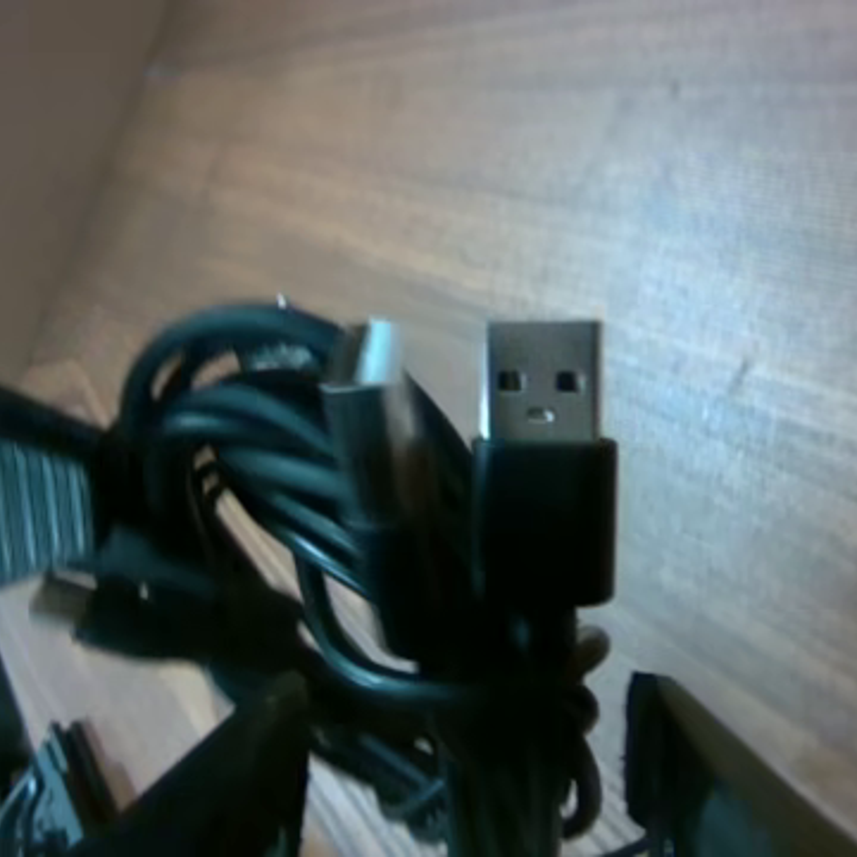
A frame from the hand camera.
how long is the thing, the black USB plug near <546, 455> The estimated length of the black USB plug near <546, 455> is 33mm.
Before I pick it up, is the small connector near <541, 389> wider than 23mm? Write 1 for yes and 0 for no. 0
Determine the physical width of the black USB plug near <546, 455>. The physical width of the black USB plug near <546, 455> comes out to 15mm.
